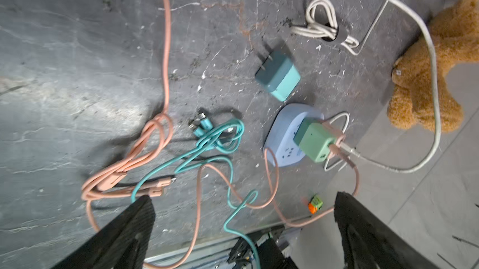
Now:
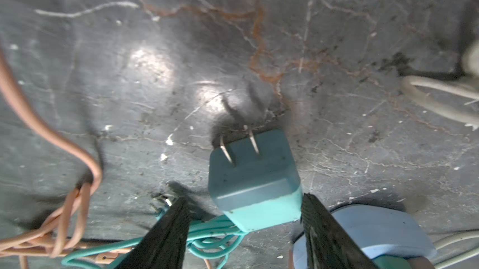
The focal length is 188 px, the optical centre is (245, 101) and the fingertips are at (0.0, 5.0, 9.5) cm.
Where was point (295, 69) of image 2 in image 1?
[255, 27]
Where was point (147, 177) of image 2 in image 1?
[188, 106]
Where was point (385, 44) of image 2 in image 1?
[282, 14]
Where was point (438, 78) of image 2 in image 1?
[301, 26]
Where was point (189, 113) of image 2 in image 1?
[214, 56]
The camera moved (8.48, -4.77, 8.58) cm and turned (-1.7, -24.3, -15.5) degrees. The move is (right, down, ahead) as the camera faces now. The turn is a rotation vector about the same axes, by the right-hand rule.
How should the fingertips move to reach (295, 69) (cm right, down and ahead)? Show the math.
Same point in image 1: (255, 27)
Lens distortion: small
With the camera's turn undone = (255, 27) rotated by (1.7, 24.3, 15.5) degrees = (367, 27)
Disparity in x = 367 - 295 = 72 px
Pixels from centre = 367 - 245 = 122 px
Depth = (focal length * move right - pixels from centre * move ahead) / disparity = (188 * 8.48 - 122 * 8.58) / 72 = (1594.24 - 1046.76) / 72 = 547.48 / 72 = 7.6 cm
Right of the camera = (x - centre x) * depth / focal length = (295 - 245) * 7.6 / 188 = 2.0 cm
Down from the camera = (y - centre y) * depth / focal length = (69 - 101) * 7.6 / 188 = -1.3 cm
From the fingertips = (right, down, depth) - fingertips = (2.0, -1.3, 7.6) - (0.0, 5.0, 9.5) = (2.0, -6.3, -1.9) cm
Is that point where the fingertips would close? no
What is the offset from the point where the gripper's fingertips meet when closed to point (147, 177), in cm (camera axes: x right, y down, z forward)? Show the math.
Same point in image 1: (188, 106)
Lens distortion: small
With the camera's turn undone = (188, 106) rotated by (1.7, 24.3, 15.5) degrees = (270, 96)
Disparity in x = 270 - 147 = 123 px
Pixels from centre = 270 - 245 = 25 px
Depth = (focal length * move right - pixels from centre * move ahead) / disparity = (188 * 8.48 - 25 * 8.58) / 123 = (1594.24 - 214.5) / 123 = 1379.74 / 123 = 11.2 cm
Right of the camera ≈ -5.9 cm
Down from the camera ≈ 4.2 cm
From the fingertips = (right, down, depth) - fingertips = (-5.9, 4.2, 11.2) - (0.0, 5.0, 9.5) = (-5.9, -0.8, 1.7) cm
Is that point where the fingertips would close? no
